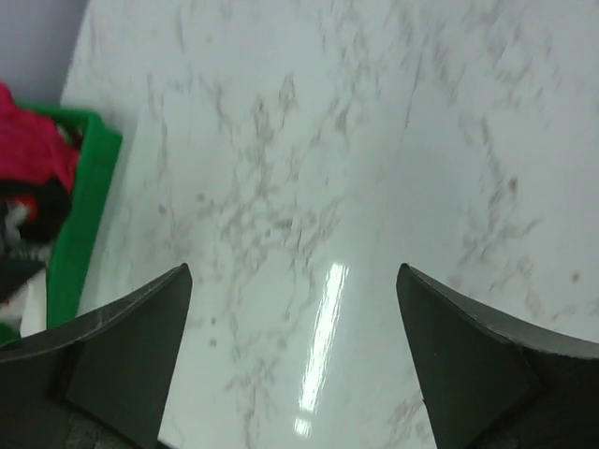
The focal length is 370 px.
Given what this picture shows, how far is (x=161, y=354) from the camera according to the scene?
0.384ft

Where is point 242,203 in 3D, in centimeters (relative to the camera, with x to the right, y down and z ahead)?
(-6.8, -2.7, 45.3)

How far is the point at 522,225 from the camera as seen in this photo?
0.334 metres

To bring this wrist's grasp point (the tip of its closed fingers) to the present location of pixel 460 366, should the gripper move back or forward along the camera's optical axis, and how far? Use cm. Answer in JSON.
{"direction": "back", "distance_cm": 5.6}

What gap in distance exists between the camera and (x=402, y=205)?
37.8cm

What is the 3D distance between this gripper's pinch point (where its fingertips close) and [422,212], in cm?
25.7

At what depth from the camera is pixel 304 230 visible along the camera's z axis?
1.366 ft

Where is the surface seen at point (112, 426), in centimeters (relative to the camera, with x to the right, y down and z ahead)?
(-4.4, 4.8, 8.7)

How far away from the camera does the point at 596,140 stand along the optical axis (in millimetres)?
320

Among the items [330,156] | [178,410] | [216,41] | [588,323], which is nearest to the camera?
[588,323]

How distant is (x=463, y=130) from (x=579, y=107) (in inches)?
3.84

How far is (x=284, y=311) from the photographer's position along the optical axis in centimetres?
41.3

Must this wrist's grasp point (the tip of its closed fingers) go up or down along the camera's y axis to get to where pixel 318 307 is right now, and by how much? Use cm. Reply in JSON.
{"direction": "down", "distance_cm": 6.8}

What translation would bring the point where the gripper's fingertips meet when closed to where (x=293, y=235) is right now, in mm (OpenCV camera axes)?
(-3, -9, 272)

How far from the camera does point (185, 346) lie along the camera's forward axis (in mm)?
458

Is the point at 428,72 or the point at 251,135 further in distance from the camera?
the point at 251,135

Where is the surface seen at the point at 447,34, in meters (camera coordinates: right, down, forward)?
(0.159, -0.203, 0.384)

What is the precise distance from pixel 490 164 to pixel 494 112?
0.052 meters

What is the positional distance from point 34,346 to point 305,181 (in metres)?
0.364

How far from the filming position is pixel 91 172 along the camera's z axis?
0.505 meters

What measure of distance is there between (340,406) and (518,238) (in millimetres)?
240

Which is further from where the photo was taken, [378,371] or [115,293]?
[115,293]

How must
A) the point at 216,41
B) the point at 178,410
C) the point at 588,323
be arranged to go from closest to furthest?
1. the point at 588,323
2. the point at 178,410
3. the point at 216,41

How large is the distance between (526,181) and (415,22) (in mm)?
209

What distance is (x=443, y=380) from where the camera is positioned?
0.105m

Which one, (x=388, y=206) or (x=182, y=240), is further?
(x=182, y=240)

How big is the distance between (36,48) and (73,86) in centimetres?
9.3
